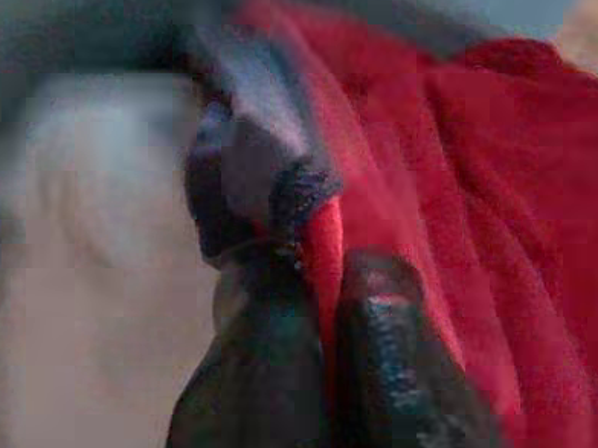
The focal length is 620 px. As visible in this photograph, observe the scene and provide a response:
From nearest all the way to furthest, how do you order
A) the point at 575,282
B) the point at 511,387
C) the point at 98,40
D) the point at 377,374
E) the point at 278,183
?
the point at 377,374 < the point at 278,183 < the point at 511,387 < the point at 575,282 < the point at 98,40

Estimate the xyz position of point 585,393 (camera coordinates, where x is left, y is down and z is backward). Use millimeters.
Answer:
(-67, 40, -144)

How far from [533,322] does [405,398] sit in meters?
0.107

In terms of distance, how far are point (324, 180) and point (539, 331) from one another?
9.7 centimetres

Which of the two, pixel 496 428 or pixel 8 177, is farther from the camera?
pixel 8 177

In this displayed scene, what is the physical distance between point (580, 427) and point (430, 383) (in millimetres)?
96

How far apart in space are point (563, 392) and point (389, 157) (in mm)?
81

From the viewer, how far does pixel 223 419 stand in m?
0.059

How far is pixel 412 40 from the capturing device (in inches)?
10.95

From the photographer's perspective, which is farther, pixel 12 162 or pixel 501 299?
pixel 12 162

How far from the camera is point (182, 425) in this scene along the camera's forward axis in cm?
6.2

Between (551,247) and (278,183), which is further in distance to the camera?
(551,247)

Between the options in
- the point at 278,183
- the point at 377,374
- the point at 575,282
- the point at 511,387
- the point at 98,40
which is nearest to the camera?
the point at 377,374

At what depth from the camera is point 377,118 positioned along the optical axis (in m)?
0.210

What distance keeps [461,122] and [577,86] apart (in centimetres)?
5.6

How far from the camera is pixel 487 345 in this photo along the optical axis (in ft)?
0.463

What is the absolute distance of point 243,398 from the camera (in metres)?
0.059

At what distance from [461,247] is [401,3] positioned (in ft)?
0.516

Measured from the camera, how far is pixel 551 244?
190 mm

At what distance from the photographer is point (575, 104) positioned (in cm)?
24.7

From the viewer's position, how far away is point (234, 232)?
8.9 centimetres

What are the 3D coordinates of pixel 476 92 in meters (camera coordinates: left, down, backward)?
(-0.071, -0.052, -0.250)

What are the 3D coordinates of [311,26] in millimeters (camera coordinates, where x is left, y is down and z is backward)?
(-5, -81, -256)
